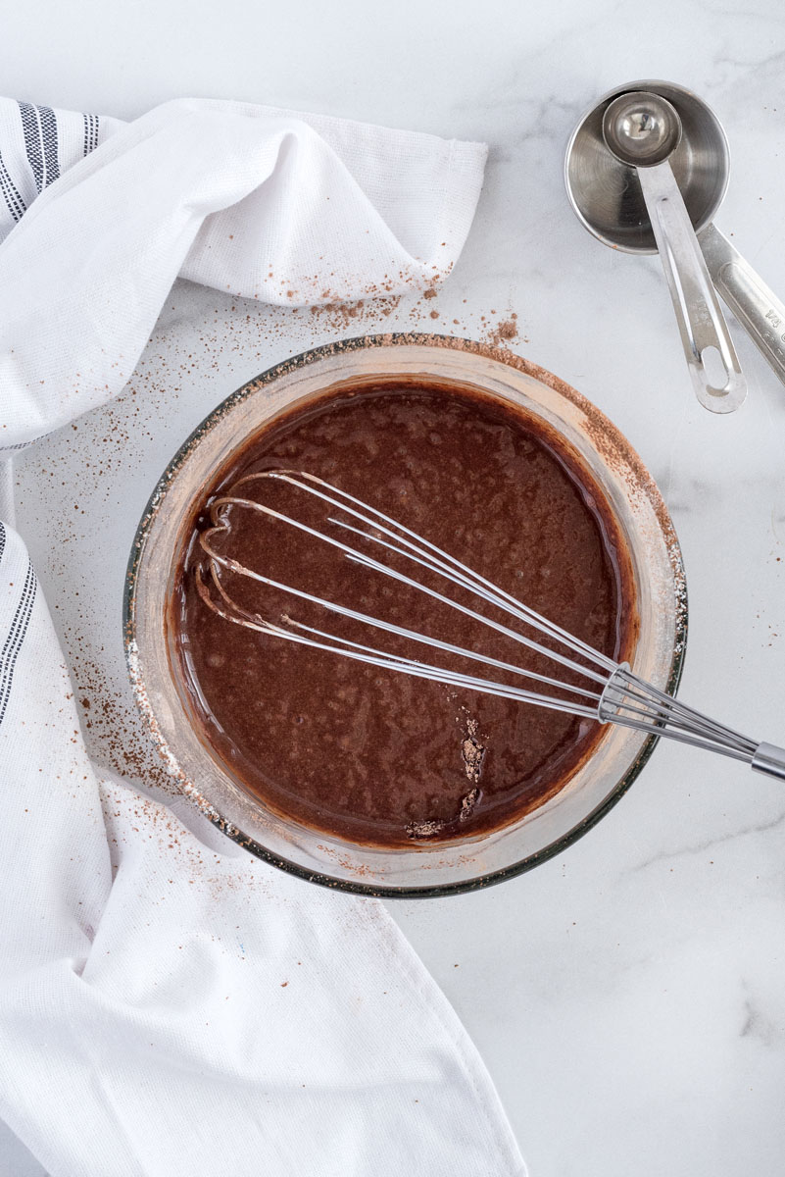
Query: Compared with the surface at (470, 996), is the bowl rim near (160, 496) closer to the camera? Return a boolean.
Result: True
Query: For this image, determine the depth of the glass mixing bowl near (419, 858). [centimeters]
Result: Around 47.0 cm
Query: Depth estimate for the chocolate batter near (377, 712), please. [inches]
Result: Around 18.0 in
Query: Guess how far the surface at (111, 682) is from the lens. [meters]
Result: Around 0.499 m
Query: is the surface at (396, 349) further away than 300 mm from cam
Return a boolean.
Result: True
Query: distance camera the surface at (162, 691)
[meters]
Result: Around 0.463 m
